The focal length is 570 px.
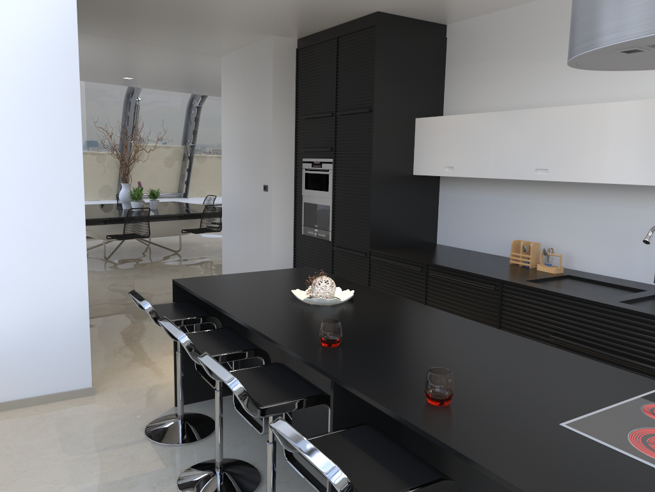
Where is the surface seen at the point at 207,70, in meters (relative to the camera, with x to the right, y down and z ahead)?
(-1.75, -2.55, 8.28)

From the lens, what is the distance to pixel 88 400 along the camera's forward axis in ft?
12.5

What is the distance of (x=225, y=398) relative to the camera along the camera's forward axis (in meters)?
3.90

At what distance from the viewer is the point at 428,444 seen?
2.11 metres

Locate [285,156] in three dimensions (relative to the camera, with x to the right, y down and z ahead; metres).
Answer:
(-0.45, -0.96, 6.13)

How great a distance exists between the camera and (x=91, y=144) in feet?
37.6

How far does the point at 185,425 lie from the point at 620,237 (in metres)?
3.17

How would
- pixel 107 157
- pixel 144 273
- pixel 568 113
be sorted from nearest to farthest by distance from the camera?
pixel 568 113
pixel 144 273
pixel 107 157

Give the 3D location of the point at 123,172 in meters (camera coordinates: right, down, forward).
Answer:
(-3.44, -1.25, 9.57)

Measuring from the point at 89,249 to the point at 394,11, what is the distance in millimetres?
7076

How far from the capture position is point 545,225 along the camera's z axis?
449cm

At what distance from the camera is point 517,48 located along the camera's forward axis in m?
4.61

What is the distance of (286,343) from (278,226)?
12.7 feet

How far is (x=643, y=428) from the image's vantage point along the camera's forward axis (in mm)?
1679

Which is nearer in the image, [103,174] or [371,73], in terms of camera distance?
[371,73]

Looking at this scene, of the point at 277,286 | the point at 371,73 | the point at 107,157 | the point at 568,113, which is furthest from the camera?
the point at 107,157

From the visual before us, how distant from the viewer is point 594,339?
10.8 feet

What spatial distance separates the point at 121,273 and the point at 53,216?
15.0 ft

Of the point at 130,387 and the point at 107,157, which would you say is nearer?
the point at 130,387

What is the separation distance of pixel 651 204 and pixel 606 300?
3.01 ft

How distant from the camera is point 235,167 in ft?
22.7

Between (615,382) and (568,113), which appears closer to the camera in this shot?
(615,382)

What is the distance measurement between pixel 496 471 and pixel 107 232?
26.9ft
